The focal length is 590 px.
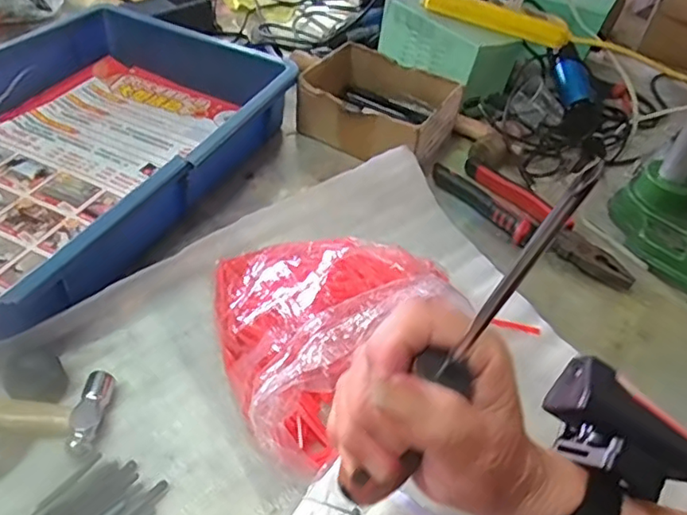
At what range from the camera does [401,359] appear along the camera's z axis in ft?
0.718

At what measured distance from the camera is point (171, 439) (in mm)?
422

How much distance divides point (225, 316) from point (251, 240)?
112 mm

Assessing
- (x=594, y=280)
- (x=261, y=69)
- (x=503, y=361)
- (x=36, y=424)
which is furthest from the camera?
(x=261, y=69)

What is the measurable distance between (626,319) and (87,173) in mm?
546

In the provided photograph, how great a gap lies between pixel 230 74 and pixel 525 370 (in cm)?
48.3

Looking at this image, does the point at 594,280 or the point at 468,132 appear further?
the point at 468,132

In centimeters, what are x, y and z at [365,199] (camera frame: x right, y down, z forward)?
(2.2, -5.9, 59.5)

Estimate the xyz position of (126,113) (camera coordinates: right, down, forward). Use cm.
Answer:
(-25.4, -16.9, 69.6)

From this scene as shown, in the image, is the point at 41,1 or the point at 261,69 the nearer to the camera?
the point at 261,69

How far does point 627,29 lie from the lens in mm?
1094

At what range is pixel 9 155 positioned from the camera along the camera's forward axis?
0.623 m

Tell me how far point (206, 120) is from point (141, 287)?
27.3 centimetres

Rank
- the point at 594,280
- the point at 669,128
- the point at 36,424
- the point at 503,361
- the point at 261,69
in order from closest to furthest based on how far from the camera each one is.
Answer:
the point at 503,361, the point at 36,424, the point at 594,280, the point at 261,69, the point at 669,128

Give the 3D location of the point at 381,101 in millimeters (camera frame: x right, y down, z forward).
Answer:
(47, -194, 737)

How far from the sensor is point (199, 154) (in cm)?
54.1

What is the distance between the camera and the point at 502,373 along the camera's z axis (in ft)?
0.770

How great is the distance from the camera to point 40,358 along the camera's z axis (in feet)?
1.426

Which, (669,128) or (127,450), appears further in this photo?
(669,128)

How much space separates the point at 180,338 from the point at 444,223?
0.908 feet

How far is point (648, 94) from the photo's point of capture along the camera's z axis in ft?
2.955

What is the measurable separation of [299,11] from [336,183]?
476mm

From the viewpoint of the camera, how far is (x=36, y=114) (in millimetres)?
675
